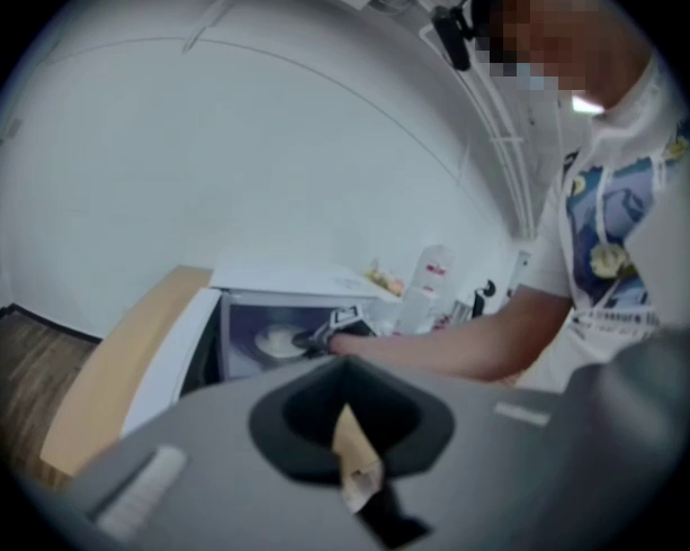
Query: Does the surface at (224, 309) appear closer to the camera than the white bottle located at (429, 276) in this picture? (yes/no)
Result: Yes.
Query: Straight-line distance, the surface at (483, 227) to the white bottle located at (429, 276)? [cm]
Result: 171.1
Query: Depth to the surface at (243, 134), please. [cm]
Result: 64.0
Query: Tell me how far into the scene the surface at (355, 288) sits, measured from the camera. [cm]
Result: 42.9
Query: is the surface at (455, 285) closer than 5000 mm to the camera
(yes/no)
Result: Yes.
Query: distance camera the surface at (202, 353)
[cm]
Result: 13.0
